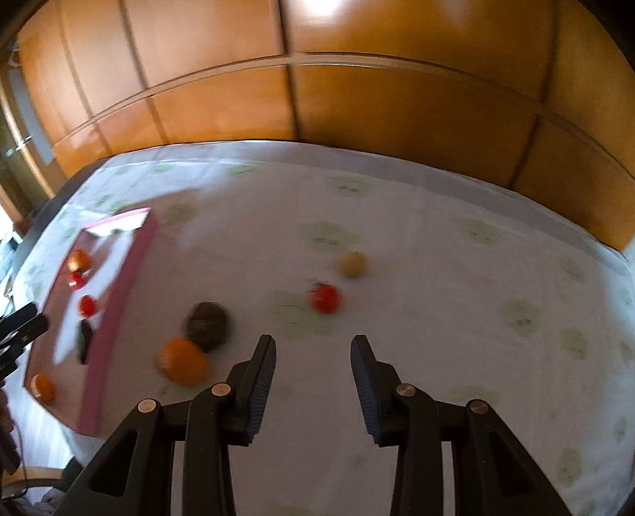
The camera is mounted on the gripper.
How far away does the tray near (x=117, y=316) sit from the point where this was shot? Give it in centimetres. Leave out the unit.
21.1
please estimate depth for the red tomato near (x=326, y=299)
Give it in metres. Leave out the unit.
0.209
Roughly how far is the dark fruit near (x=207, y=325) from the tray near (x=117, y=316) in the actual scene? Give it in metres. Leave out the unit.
0.133
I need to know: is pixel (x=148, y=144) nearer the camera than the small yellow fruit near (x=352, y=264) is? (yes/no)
no
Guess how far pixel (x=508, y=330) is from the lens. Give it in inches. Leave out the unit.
7.6
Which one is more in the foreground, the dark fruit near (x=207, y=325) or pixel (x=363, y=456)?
pixel (x=363, y=456)
